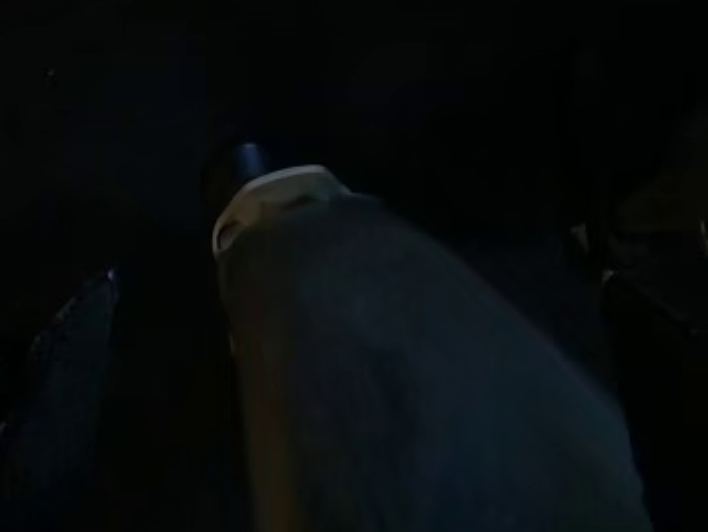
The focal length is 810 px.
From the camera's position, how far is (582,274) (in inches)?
25.28

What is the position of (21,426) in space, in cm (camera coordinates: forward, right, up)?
(7.8, -3.3, -1.6)

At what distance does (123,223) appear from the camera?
0.600 meters

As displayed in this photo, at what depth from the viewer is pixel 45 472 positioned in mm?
85

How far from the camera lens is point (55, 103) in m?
0.580

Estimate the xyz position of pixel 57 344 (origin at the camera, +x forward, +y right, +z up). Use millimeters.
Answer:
(90, -34, -9)

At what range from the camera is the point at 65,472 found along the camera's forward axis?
0.092m

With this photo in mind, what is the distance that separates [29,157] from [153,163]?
0.092m

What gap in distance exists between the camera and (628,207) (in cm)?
63.0

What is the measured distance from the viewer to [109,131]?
0.590 meters

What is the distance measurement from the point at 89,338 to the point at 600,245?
22.77 inches

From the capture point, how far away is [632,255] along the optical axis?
0.637 m

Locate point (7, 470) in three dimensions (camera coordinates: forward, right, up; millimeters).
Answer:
(75, -33, -19)

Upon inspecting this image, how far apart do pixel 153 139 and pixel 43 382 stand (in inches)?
21.05

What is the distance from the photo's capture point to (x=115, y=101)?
587mm
